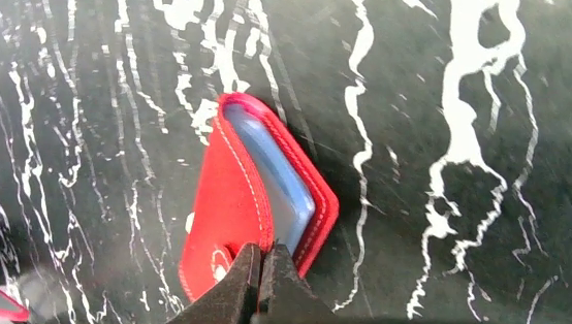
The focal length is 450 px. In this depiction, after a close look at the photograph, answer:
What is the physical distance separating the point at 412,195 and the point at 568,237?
0.049 meters

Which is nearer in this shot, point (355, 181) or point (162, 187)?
point (355, 181)

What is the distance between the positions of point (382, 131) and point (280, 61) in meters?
0.050

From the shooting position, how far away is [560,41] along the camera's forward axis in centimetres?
12.1

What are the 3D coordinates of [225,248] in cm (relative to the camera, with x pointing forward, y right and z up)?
(18.0, -2.4, -3.5)

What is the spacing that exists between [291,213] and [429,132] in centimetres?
5.5

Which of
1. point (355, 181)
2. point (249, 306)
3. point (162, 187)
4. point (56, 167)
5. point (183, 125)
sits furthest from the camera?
point (56, 167)

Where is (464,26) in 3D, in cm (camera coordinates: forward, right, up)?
(13.5, 5.2, 4.0)

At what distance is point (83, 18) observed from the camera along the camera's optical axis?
0.255 metres

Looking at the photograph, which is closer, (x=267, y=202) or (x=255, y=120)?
(x=267, y=202)

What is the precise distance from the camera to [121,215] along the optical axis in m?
0.290

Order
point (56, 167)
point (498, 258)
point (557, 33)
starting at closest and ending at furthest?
point (557, 33) → point (498, 258) → point (56, 167)

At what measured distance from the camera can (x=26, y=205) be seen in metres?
0.388

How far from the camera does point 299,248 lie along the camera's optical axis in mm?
173

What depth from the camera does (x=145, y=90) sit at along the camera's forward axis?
0.780 feet

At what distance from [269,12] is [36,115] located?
23.1 centimetres

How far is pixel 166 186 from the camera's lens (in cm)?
24.9

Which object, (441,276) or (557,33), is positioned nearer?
(557,33)

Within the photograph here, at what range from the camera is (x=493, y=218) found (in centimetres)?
14.3

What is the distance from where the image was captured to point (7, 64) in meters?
0.331

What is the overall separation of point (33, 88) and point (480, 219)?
0.304 metres

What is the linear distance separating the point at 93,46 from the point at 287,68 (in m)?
0.137

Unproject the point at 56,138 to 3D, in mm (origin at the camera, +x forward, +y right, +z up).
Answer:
(317, -162, 16)
